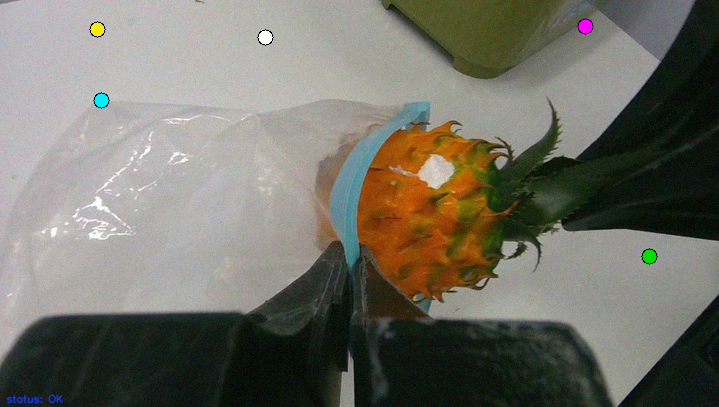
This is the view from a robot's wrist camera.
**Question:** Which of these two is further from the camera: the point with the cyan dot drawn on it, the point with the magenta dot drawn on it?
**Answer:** the point with the magenta dot drawn on it

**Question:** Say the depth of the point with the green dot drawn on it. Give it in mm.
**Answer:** 399 mm

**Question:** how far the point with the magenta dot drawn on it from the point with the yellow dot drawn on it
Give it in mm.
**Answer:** 680 mm

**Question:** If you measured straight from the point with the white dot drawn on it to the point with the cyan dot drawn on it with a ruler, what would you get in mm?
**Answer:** 197 mm

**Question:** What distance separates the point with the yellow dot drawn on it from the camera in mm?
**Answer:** 417 mm

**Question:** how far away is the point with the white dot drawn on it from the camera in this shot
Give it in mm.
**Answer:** 456 mm

